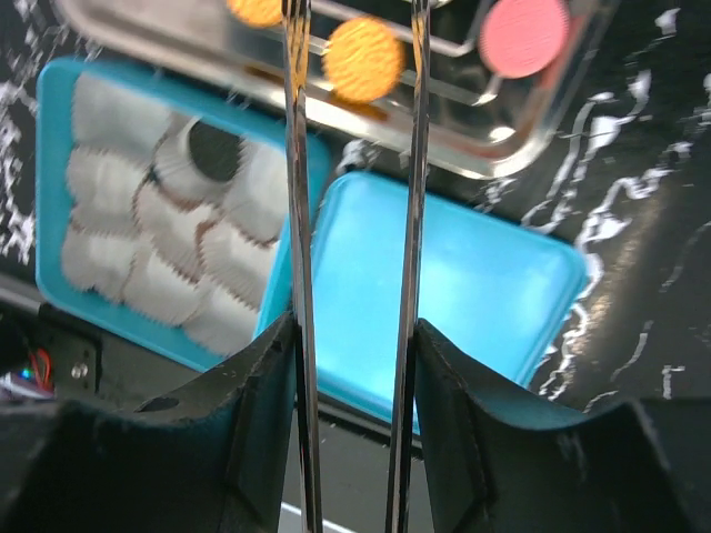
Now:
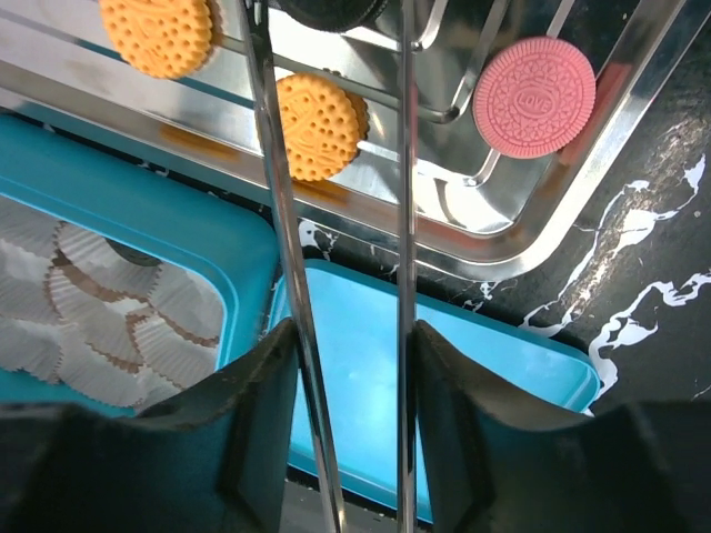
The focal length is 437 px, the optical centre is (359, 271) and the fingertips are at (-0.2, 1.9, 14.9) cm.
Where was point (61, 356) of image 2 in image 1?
[131, 273]
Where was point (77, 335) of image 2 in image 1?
[149, 250]
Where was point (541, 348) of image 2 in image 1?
[538, 246]
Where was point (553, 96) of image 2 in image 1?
[536, 26]
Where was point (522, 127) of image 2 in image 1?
[515, 51]
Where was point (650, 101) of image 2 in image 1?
[604, 32]
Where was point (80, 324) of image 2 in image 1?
[155, 237]
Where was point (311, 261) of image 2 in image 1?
[355, 174]
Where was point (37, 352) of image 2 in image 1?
[110, 269]
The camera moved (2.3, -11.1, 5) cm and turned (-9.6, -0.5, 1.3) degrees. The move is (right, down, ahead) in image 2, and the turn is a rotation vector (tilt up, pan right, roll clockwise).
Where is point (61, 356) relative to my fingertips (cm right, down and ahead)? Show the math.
Match in image 1: (131, 273)
Lens distortion: small
Corrected for the turn = (131, 273) rotated by (9.6, 0.5, -1.3) degrees = (132, 205)
Parallax in y = 205 − 356 = -151 px
Pixels from centre = 205 − 271 = -66 px
Depth = (focal length × move down − pixels from centre × move ahead) / parallax = (437 × (-11.1) − (-66) × 5) / (-151) = (-4850.7 − (-330)) / (-151) = -4520.7 / (-151) = 29.9 cm
Right of the camera ≈ -20.7 cm
Down from the camera ≈ 6.0 cm
Offset = (right, down, depth) − fingertips = (-20.7, 6.0, 29.9) − (-0.2, 1.9, 14.9) = (-20.5, 4.1, 15.0) cm
Between the fingers? no
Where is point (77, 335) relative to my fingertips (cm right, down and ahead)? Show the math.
Match in image 1: (149, 250)
Lens distortion: small
Corrected for the turn = (149, 250) rotated by (9.6, 0.5, -1.3) degrees = (148, 180)
Parallax in y = 180 − 335 = -155 px
Pixels from centre = 180 − 271 = -91 px
Depth = (focal length × move down − pixels from centre × move ahead) / parallax = (437 × (-11.1) − (-91) × 5) / (-155) = (-4850.7 − (-455)) / (-155) = -4395.7 / (-155) = 28.4 cm
Right of the camera ≈ -18.6 cm
Down from the camera ≈ 4.3 cm
Offset = (right, down, depth) − fingertips = (-18.6, 4.3, 28.4) − (-0.2, 1.9, 14.9) = (-18.4, 2.4, 13.5) cm
Between the fingers? no
